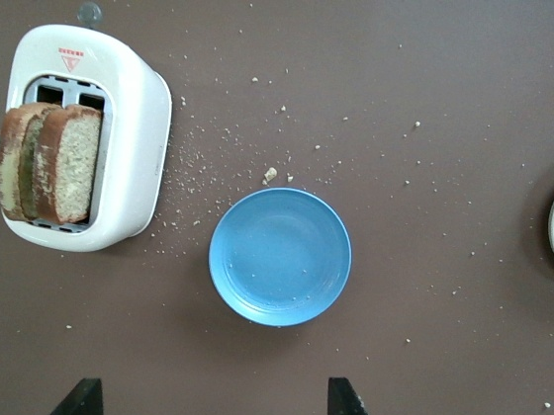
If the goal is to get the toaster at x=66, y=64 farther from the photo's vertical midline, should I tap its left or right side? right
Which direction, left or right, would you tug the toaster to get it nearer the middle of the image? right
